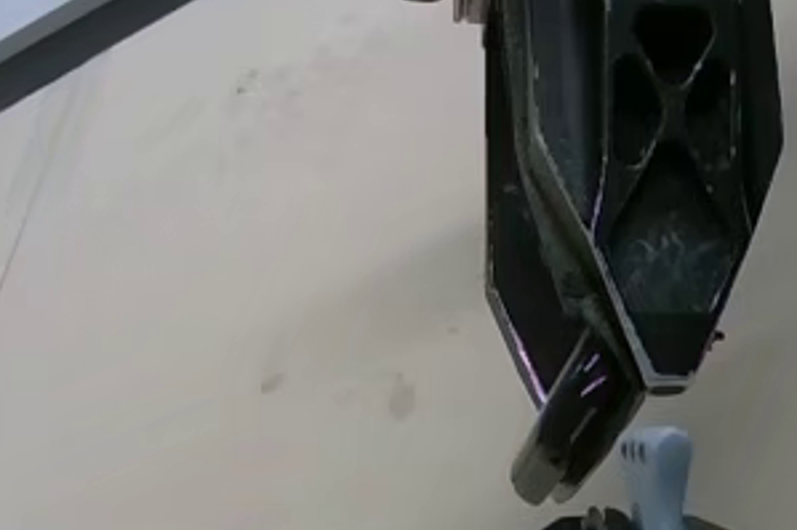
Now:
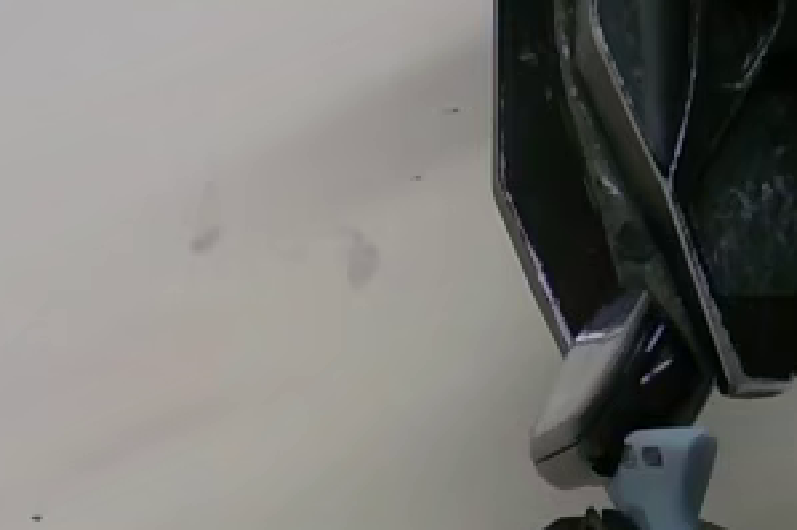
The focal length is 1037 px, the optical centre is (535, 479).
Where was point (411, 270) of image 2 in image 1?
[442, 405]
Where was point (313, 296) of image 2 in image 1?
[358, 429]
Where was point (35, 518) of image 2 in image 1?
out of view
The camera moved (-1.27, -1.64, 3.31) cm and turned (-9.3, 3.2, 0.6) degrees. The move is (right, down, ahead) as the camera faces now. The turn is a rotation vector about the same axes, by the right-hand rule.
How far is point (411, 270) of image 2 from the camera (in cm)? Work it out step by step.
Same point in image 1: (442, 405)
Lens distortion: small
Without the rotation = (442, 405) rotated by (9.3, -3.2, -0.6) degrees = (378, 232)
Disparity in y = 232 − 270 = -38 px
Pixels from centre = 232 − 479 = -247 px
Depth = (focal length × move down − pixels from centre × move ahead) / disparity = (1037 × (-1.64) − (-247) × 3.31) / (-38) = (-1700.68 − (-817.57)) / (-38) = -883.11 / (-38) = 23.2 cm
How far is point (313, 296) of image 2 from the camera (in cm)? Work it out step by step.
Same point in image 1: (358, 429)
Lens distortion: small
Without the rotation = (358, 429) rotated by (9.3, -3.2, -0.6) degrees = (292, 258)
Disparity in y = 258 − 296 = -38 px
Pixels from centre = 258 − 479 = -221 px
Depth = (focal length × move down − pixels from centre × move ahead) / disparity = (1037 × (-1.64) − (-221) × 3.31) / (-38) = (-1700.68 − (-731.51)) / (-38) = -969.17 / (-38) = 25.5 cm
